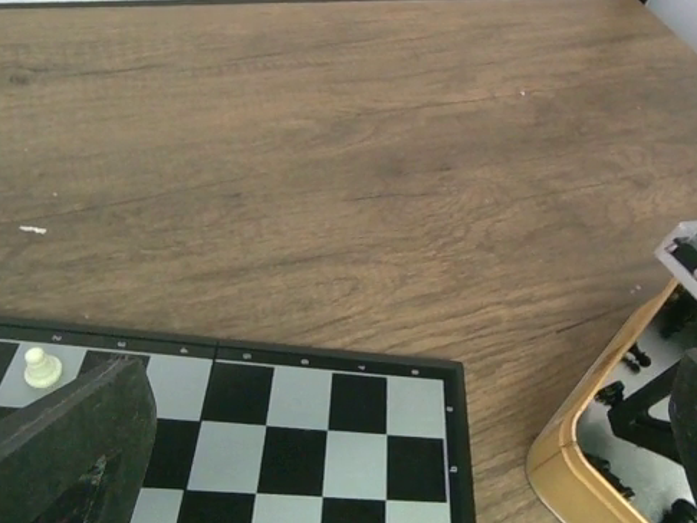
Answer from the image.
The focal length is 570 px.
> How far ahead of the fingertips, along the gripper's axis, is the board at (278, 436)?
Around 133mm to go.
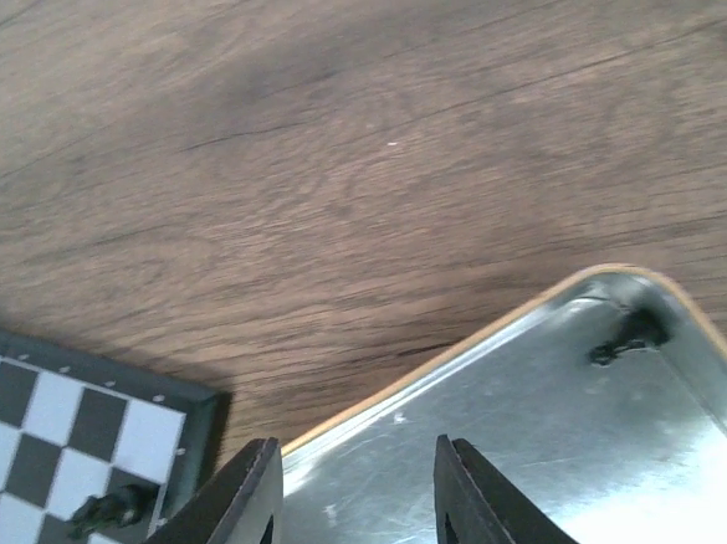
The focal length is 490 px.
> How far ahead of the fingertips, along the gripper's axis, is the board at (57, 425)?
Around 122mm to go.
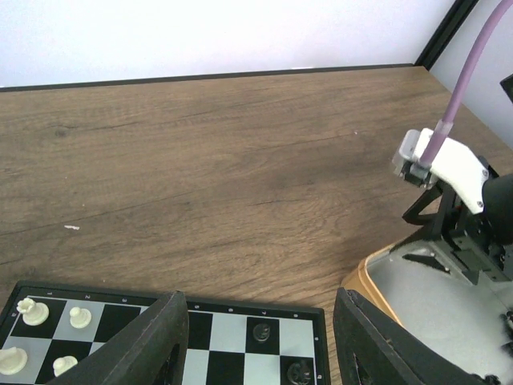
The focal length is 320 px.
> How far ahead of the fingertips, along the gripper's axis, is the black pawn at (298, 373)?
Around 111mm to go.
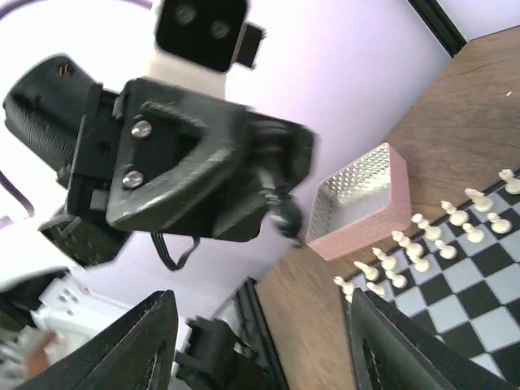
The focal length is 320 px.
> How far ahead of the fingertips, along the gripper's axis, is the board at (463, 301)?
Around 170mm to go.
